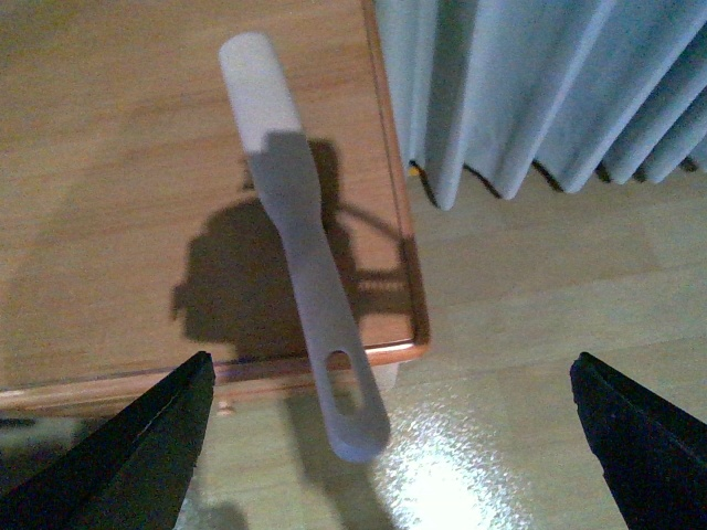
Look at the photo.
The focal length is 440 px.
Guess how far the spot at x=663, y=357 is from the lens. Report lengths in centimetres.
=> Roughly 76.9 cm.
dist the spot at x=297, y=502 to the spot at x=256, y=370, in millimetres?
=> Roughly 561 mm.
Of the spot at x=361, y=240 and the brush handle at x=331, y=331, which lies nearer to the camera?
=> The brush handle at x=331, y=331.
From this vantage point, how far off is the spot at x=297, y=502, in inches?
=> Roughly 28.6 in.
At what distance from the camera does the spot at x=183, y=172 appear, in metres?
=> Roughly 0.313 m.
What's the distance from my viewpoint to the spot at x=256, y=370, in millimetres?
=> Roughly 269 mm.
